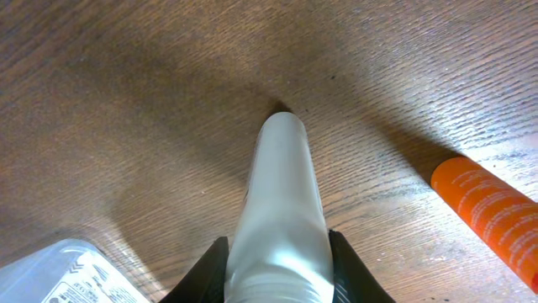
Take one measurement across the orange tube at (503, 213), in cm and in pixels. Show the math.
Real size ≈ 2.7 cm
Opposite edges: (479, 238), (523, 194)
Size in the image = sqrt((523 - 479)^2 + (238 - 194)^2) = 62 px
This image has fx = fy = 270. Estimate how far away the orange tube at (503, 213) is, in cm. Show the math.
Depth = focal length * real size / size in the image = 270 * 2.7 / 62 = 11.8 cm
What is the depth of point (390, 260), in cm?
19.6
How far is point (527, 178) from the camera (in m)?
0.166
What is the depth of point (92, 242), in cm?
19.7
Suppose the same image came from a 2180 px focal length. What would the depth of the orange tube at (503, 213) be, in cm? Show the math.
Depth = focal length * real size / size in the image = 2180 * 2.7 / 62 = 94.9 cm
